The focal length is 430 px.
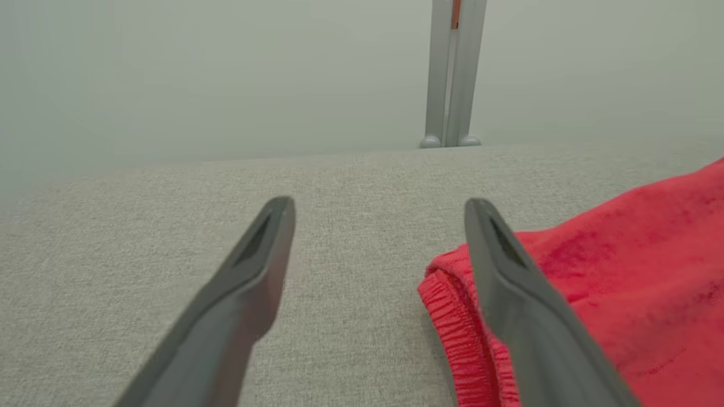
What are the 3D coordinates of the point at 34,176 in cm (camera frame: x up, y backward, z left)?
(4.6, -71.5, 56.3)

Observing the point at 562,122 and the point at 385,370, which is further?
the point at 562,122

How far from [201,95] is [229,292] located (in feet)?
2.160

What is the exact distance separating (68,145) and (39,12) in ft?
0.689

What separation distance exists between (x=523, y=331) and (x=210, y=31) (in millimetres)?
652

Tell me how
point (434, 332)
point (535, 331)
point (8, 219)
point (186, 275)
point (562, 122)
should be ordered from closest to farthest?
point (535, 331) < point (434, 332) < point (186, 275) < point (8, 219) < point (562, 122)

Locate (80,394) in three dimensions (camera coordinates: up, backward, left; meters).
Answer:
(-0.093, -0.206, 0.137)

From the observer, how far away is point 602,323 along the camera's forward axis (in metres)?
0.165

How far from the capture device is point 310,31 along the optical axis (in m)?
0.623

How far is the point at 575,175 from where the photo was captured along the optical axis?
0.362 m

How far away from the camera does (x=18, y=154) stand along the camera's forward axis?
2.269 ft

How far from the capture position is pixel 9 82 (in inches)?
24.67

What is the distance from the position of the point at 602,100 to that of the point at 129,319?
754mm

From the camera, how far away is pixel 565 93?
2.290ft

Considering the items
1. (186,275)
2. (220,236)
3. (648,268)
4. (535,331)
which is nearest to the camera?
(535,331)

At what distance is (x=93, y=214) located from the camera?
0.335m

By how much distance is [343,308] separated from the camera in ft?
0.793

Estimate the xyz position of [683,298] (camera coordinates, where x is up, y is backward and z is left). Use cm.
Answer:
(-4.0, -17.4, -13.4)

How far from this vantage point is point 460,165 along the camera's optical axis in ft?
1.266

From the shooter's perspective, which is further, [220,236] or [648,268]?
[220,236]

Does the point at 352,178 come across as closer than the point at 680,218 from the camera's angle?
No

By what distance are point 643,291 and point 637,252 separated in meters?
0.024

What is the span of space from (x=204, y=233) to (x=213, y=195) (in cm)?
5.4
